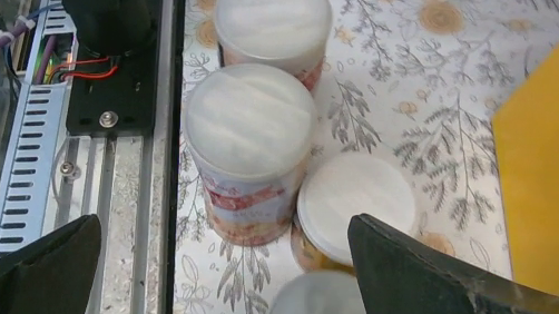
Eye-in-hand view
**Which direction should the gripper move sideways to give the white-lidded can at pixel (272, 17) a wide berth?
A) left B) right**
A

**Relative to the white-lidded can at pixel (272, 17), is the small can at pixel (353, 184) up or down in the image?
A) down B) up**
A

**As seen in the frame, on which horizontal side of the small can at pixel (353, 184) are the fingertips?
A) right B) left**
B

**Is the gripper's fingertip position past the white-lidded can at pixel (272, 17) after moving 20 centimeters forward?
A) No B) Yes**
B

